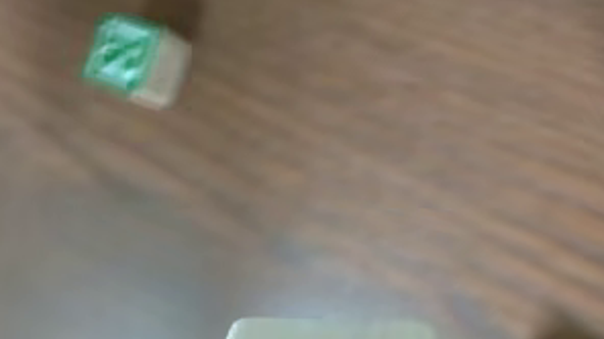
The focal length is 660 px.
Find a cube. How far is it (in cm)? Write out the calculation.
Location: (139, 58)
Edges: (94, 43), (182, 76)
Apparent size = sqrt((182 - 94)**2 + (76 - 43)**2) = 94 px
Physical size ~ 4.0 cm
Depth = focal length * physical size / apparent size = 660 * 4.0 / 94 = 28.1 cm
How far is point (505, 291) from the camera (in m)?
0.266
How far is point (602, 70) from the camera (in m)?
0.262
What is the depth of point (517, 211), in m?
0.267
